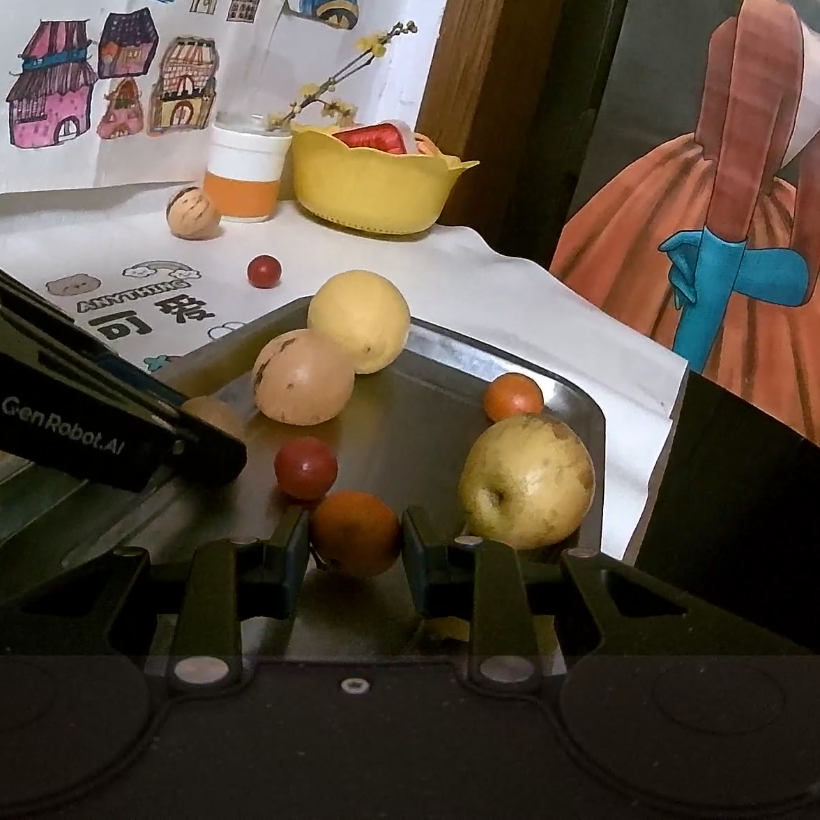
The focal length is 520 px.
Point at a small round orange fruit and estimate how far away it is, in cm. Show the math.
Pixel: (355, 531)
Endpoints: (355, 491), (355, 576)
Apparent span = 576 - 491 = 85 px
Real span: about 2.4 cm
Distance = focal length * real span / apparent span = 520 * 2.4 / 85 = 14.7 cm
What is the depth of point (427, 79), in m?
0.597
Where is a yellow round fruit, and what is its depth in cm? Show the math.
Pixel: (358, 308)
Endpoints: (326, 282), (399, 352)
Apparent span = sqrt((399 - 326)^2 + (352 - 282)^2) = 101 px
Real span: about 5.5 cm
Distance = focal length * real span / apparent span = 520 * 5.5 / 101 = 28.3 cm
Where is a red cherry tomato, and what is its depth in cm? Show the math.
Pixel: (305, 462)
Endpoints: (285, 494), (323, 443)
Apparent span = sqrt((323 - 285)^2 + (494 - 443)^2) = 64 px
Real span: about 2.4 cm
Distance = focal length * real span / apparent span = 520 * 2.4 / 64 = 19.5 cm
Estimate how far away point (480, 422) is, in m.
0.274
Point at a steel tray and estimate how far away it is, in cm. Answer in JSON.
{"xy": [26, 522], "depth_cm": 15.3}
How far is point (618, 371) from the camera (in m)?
0.392
